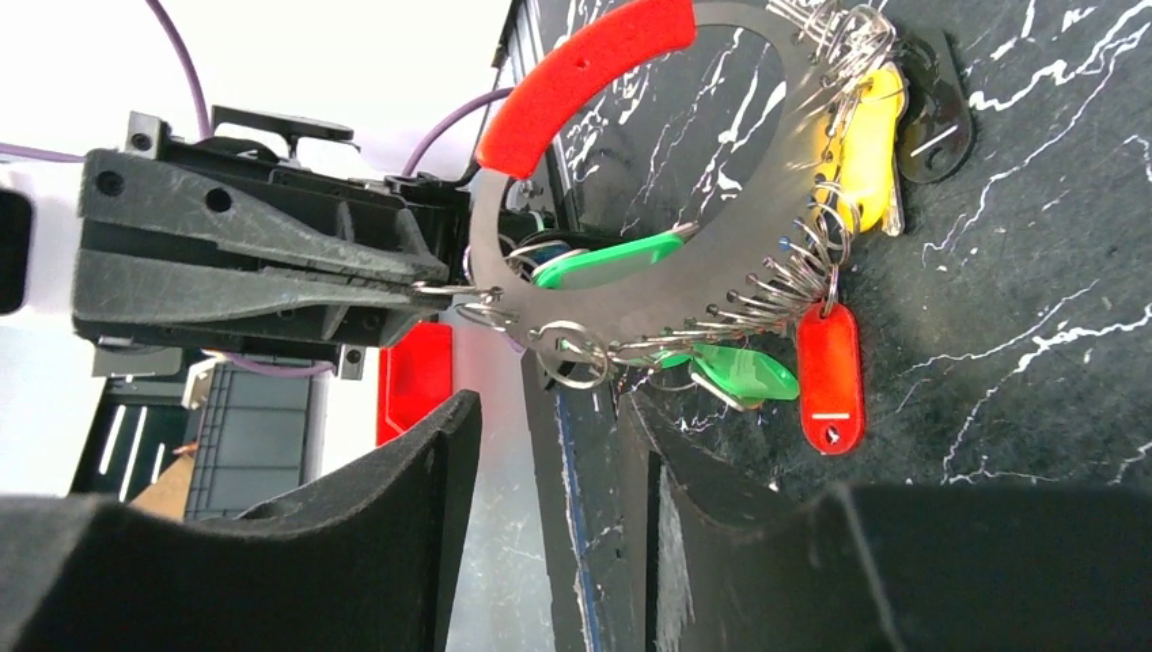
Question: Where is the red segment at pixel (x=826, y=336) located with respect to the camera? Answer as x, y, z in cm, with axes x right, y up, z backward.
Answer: (8.1, -0.1, -19.0)

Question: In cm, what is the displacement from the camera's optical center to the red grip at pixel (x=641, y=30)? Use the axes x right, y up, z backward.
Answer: (1.9, 8.8, -17.1)

